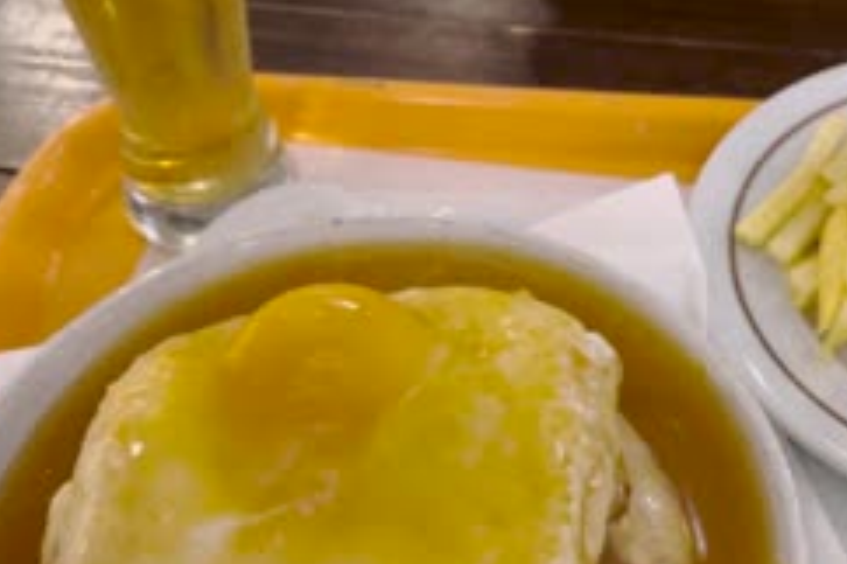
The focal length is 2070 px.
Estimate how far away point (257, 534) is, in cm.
36.9
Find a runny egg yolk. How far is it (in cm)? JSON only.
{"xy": [309, 390], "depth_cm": 38.4}
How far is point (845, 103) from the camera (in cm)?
53.8
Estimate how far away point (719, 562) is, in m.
0.40
